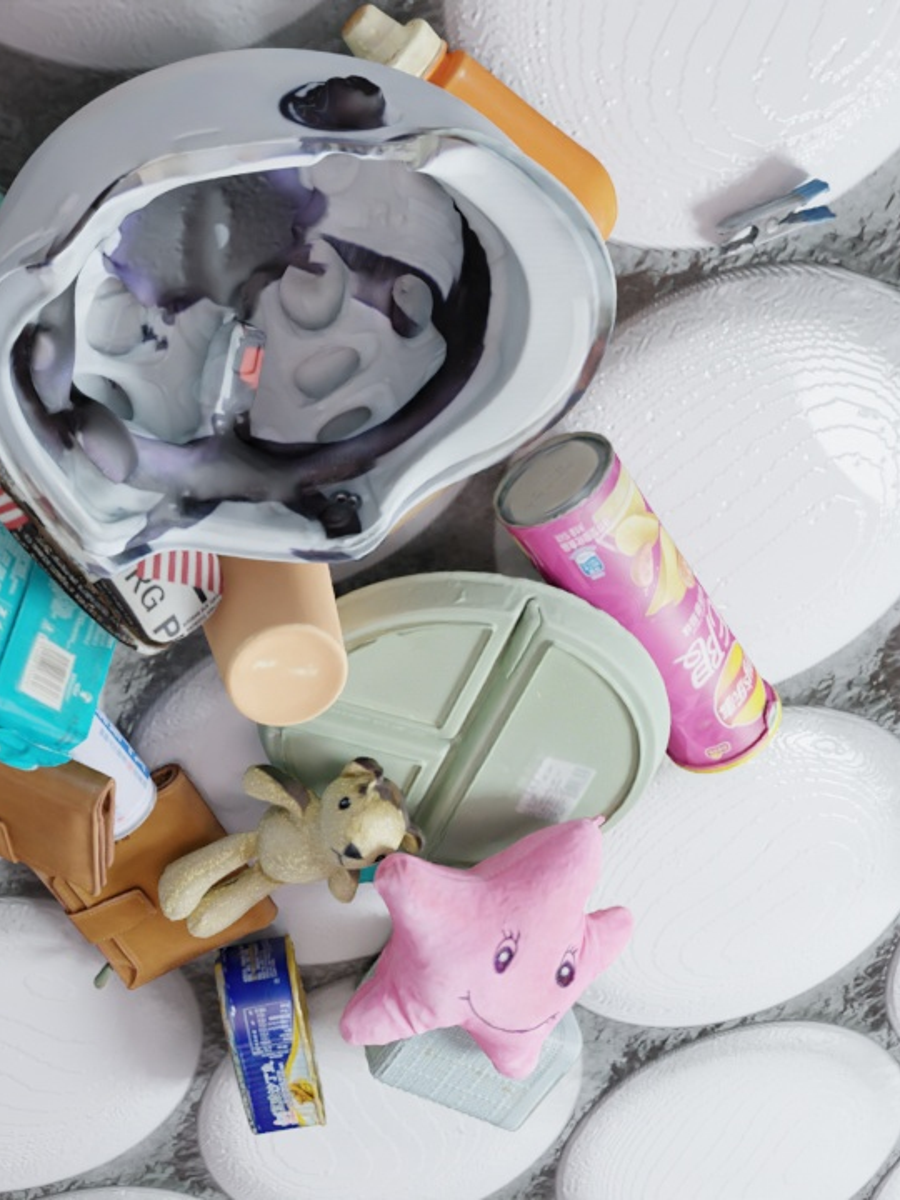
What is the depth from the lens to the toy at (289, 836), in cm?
86.0
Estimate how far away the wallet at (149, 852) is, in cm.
91.4
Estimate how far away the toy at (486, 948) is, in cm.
86.0
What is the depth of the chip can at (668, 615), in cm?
83.2
